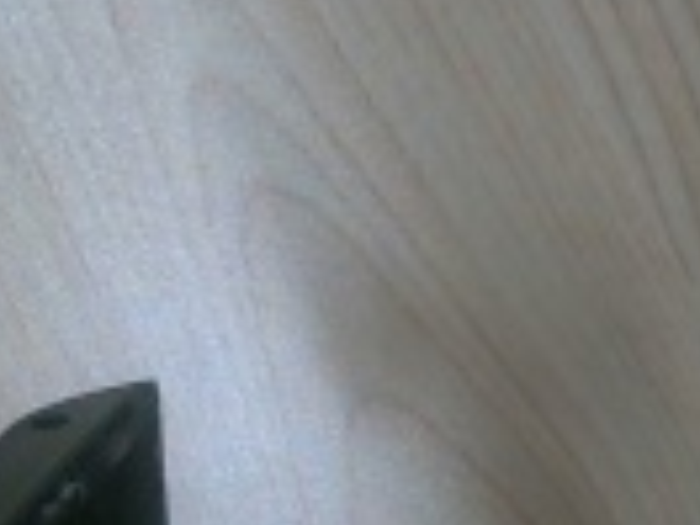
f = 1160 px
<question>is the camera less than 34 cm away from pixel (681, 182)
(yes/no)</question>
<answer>Yes</answer>
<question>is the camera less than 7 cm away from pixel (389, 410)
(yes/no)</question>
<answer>No</answer>
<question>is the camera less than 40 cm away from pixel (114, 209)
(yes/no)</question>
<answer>Yes</answer>
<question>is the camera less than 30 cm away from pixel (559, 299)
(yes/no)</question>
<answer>Yes</answer>
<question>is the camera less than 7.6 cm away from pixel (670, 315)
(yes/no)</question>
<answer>No</answer>
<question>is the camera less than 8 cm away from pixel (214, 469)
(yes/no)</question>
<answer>No</answer>
